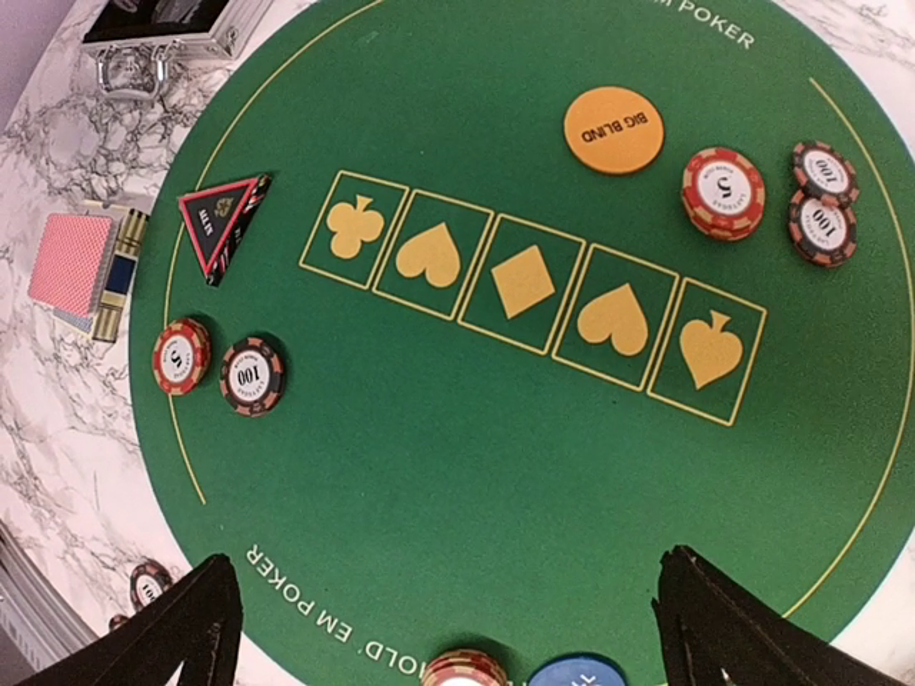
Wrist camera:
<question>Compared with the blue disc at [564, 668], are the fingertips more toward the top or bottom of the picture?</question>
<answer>top</answer>
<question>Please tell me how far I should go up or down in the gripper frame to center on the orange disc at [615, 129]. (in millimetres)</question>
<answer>up: 85 mm</answer>
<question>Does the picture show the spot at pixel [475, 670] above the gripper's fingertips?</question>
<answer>no</answer>
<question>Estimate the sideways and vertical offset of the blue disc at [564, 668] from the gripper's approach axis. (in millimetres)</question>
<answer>right: 54 mm and down: 133 mm</answer>
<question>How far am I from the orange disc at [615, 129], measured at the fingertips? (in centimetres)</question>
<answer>around 21.2 cm</answer>
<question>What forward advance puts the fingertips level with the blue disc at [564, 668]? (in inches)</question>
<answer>around 1.7 in</answer>
